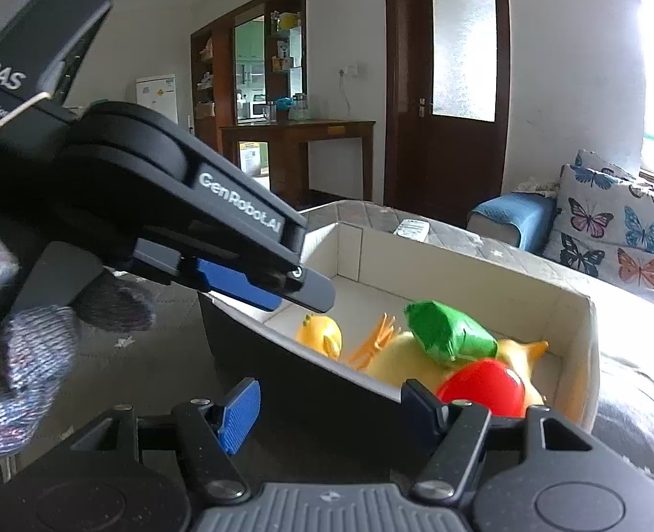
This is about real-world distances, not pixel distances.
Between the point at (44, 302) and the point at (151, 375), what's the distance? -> 8.2 inches.
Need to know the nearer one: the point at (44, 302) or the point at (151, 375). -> The point at (44, 302).
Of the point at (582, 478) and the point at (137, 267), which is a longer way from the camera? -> The point at (137, 267).
